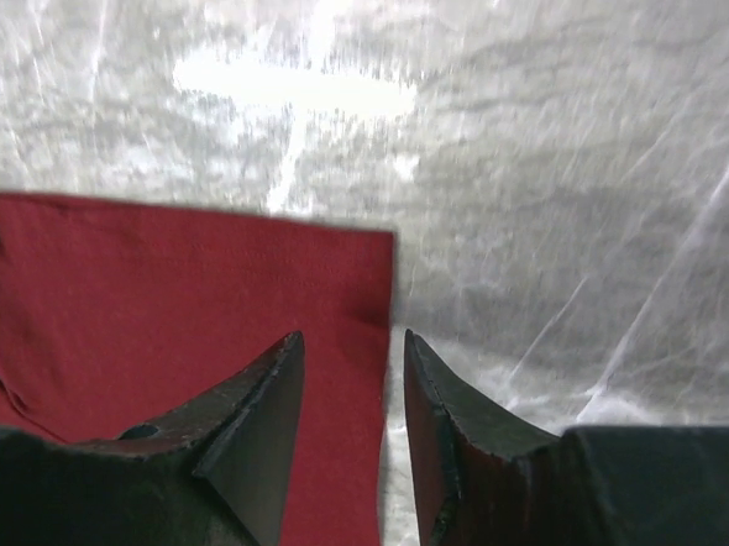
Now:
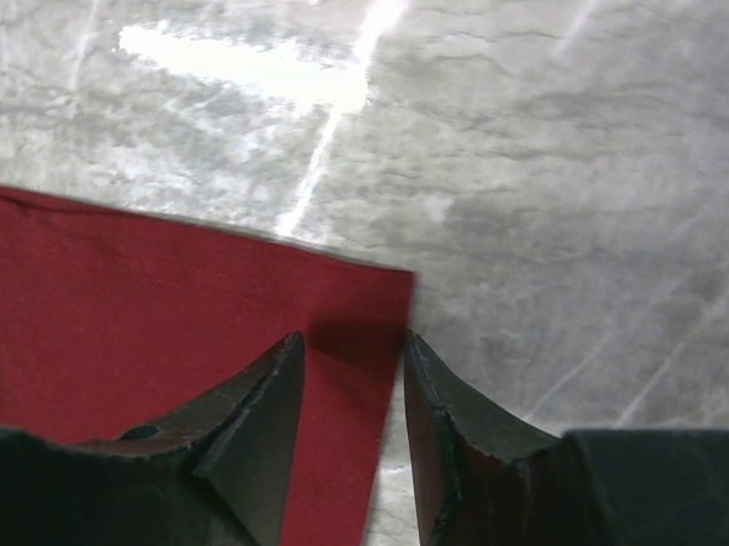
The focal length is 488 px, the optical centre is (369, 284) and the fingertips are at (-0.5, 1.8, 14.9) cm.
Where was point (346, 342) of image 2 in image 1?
[341, 305]
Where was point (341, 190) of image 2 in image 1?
[319, 161]
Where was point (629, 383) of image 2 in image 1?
[614, 323]
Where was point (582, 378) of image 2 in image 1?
[566, 322]
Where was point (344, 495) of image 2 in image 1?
[355, 455]
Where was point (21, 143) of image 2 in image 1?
[57, 154]
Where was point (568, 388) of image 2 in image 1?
[554, 333]
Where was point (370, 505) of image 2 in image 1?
[380, 466]
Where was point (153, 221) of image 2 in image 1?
[166, 210]
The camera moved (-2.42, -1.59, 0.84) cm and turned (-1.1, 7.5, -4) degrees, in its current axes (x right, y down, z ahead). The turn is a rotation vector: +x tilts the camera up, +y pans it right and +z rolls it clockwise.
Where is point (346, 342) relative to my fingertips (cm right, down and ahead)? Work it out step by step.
Match in image 1: (341, 305)
Lens distortion: small
Corrected for the turn = (341, 305) rotated by (1.1, -7.5, 4) degrees = (275, 292)
Disparity in x = 275 - 346 = -71 px
Pixels from centre = 275 - 369 = -94 px
Depth = (focal length · move right - pixels from centre · move ahead) / disparity = (488 · (-2.42) - (-94) · 0.84) / (-71) = (-1180.96 - (-78.96)) / (-71) = -1102 / (-71) = 15.5 cm
Right of the camera = (x - centre x) · depth / focal length = (346 - 369) · 15.5 / 488 = -0.7 cm
Down from the camera = (y - centre y) · depth / focal length = (342 - 284) · 15.5 / 488 = 1.8 cm
Offset = (right, down, depth) - fingertips = (-0.7, 1.8, 15.5) - (-0.5, 1.8, 14.9) = (-0.2, 0.0, 0.6) cm
Would closing now pinch that exact spot? yes
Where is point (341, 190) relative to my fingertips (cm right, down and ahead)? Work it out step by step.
Match in image 1: (319, 161)
Lens distortion: small
Corrected for the turn = (319, 161) rotated by (1.1, -7.5, 4) degrees = (262, 143)
Disparity in x = 262 - 341 = -79 px
Pixels from centre = 262 - 369 = -107 px
Depth = (focal length · move right - pixels from centre · move ahead) / disparity = (488 · (-2.42) - (-107) · 0.84) / (-79) = (-1180.96 - (-89.88)) / (-79) = -1091.08 / (-79) = 13.8 cm
Right of the camera = (x - centre x) · depth / focal length = (341 - 369) · 13.8 / 488 = -0.8 cm
Down from the camera = (y - centre y) · depth / focal length = (190 - 284) · 13.8 / 488 = -2.7 cm
Offset = (right, down, depth) - fingertips = (-0.8, -2.7, 13.8) - (-0.5, 1.8, 14.9) = (-0.3, -4.5, -1.1) cm
Would closing now pinch that exact spot? no
